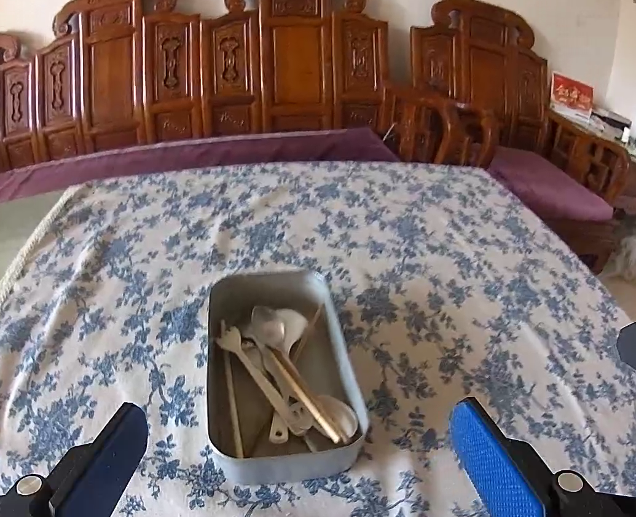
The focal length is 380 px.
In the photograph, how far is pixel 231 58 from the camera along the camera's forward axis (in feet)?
4.070

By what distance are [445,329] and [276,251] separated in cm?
25.4

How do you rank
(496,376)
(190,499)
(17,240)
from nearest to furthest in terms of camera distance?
(190,499), (496,376), (17,240)

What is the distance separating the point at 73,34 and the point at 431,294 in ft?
5.127

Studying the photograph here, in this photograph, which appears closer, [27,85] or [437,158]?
[437,158]

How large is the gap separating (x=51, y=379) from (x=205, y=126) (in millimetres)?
1182

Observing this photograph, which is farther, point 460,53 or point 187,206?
point 460,53

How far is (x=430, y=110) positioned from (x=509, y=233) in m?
0.546

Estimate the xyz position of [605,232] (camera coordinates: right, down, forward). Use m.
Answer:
(1.060, -0.126, 1.098)

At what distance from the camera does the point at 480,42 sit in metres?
1.318

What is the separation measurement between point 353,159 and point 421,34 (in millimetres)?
701

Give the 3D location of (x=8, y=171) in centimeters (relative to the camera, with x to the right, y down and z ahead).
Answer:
(-130.3, -41.5, 118.3)

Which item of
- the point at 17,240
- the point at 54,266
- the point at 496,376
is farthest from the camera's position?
the point at 17,240

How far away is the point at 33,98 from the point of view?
1.124m

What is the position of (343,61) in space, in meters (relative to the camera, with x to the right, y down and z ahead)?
(0.104, -0.752, 1.303)

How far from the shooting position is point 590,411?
1.060ft

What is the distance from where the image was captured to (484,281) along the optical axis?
50.7 cm

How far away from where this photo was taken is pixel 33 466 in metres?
0.236

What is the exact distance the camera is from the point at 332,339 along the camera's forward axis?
0.394 metres

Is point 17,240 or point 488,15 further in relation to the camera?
point 488,15

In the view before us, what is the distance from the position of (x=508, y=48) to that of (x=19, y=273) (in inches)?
72.57

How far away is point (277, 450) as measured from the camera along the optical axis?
28.8 cm

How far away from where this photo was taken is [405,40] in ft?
4.386
